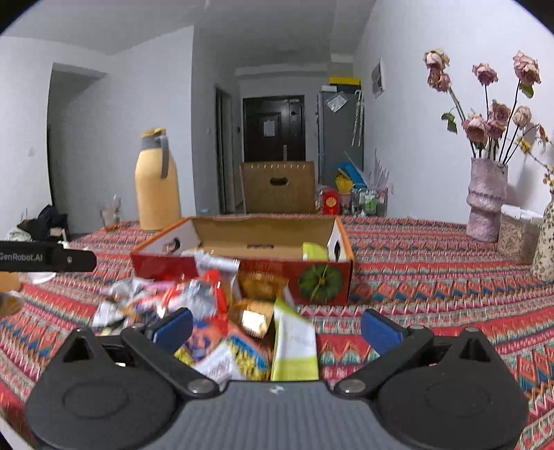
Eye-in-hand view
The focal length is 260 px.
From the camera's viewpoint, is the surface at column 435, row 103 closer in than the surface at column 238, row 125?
yes
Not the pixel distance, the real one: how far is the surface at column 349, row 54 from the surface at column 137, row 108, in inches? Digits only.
121
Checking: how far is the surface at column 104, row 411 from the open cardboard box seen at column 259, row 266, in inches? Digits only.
11
